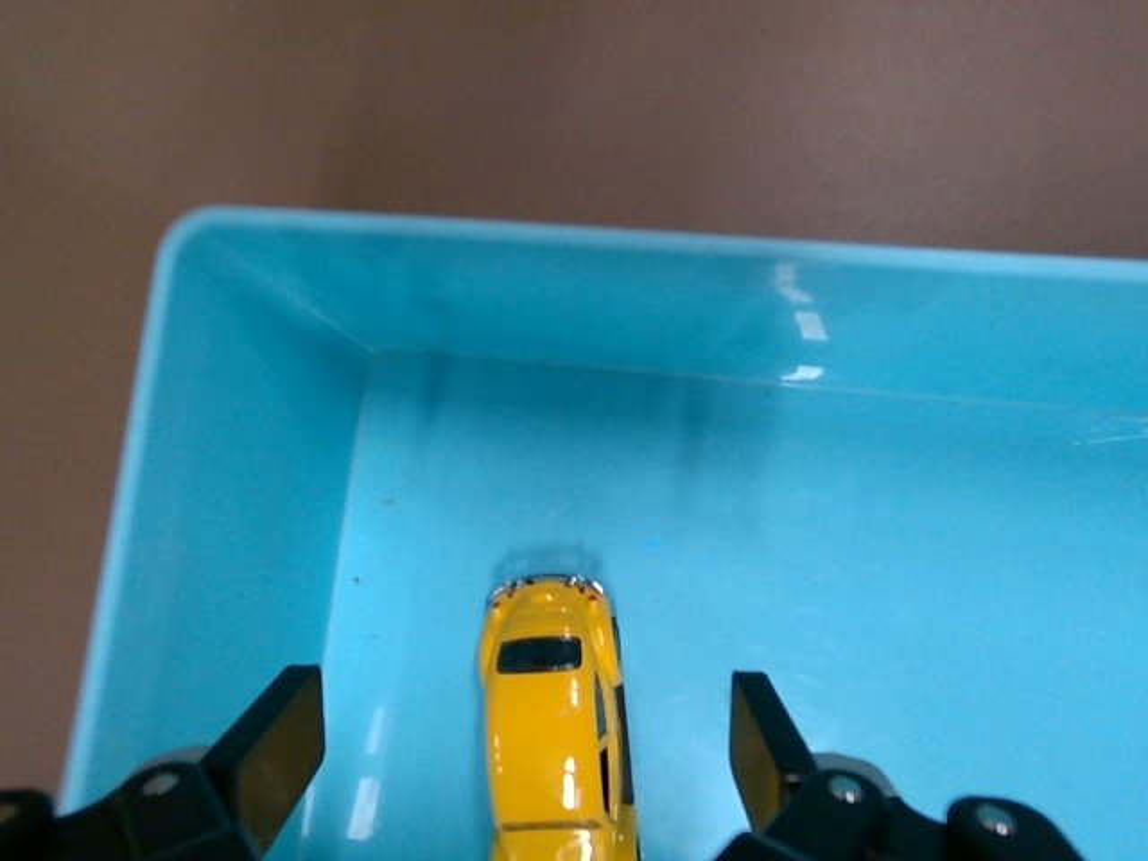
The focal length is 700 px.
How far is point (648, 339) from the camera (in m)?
0.227
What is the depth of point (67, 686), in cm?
27.1
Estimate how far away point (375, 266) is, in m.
0.193
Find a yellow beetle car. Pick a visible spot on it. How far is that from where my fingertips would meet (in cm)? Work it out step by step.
Where the fingertips would meet: pixel (532, 686), depth ≈ 16.4 cm
Yellow beetle car: pixel (553, 718), depth ≈ 20.9 cm
Forward = object depth - fingertip depth = 20.9 - 16.4 = 4.5 cm
Right of the fingertips ≈ 0.3 cm
Down from the fingertips ≈ 2.6 cm
Total distance = √(forward² + right² + down²) = √(4.5² + 0.3² + 2.6²) = 5.2 cm
